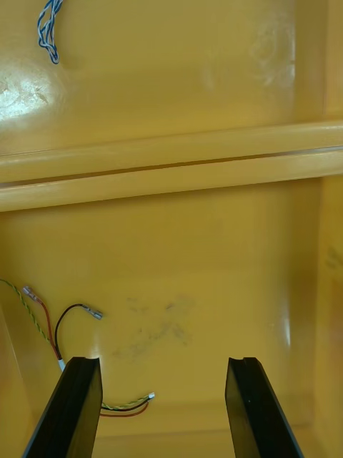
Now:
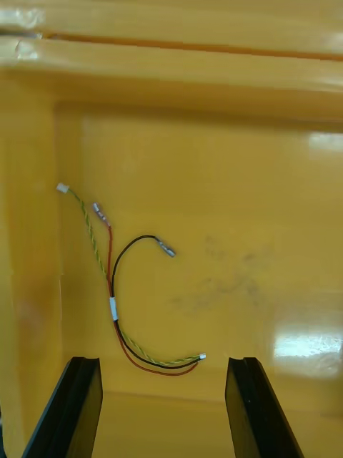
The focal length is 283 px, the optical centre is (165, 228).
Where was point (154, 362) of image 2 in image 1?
[110, 407]
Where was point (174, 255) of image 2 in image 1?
[101, 317]
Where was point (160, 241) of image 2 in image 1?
[87, 307]
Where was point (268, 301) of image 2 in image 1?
[195, 340]
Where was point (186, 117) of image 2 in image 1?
[82, 204]
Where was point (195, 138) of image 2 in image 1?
[95, 219]
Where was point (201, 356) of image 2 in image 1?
[150, 395]
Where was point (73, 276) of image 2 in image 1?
[22, 348]
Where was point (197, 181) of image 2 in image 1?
[106, 253]
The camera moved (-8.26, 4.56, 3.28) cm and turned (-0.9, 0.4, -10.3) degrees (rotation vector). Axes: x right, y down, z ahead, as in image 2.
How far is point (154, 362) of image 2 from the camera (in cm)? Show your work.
Same point in image 1: (110, 407)
Lens distortion: small
Corrected for the turn = (110, 407) rotated by (0.9, -0.4, 10.3) degrees = (78, 388)
Shift in x = 78 - 154 = -76 px
Pixels from centre = 78 - 165 = -87 px
Depth = (focal length * move right - pixels from centre * move ahead) / shift = (283 * (-8.26) - (-87) * 3.28) / (-76) = (-2337.58 - (-285.36)) / (-76) = -2052.22 / (-76) = 27.0 cm
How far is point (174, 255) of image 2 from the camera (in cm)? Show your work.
Same point in image 1: (101, 317)
Lens distortion: small
Corrected for the turn = (101, 317) rotated by (0.9, -0.4, 10.3) degrees = (85, 299)
Shift in x = 85 - 174 = -89 px
Pixels from centre = 85 - 165 = -80 px
Depth = (focal length * move right - pixels from centre * move ahead) / shift = (283 * (-8.26) - (-80) * 3.28) / (-89) = (-2337.58 - (-262.4)) / (-89) = -2075.18 / (-89) = 23.3 cm
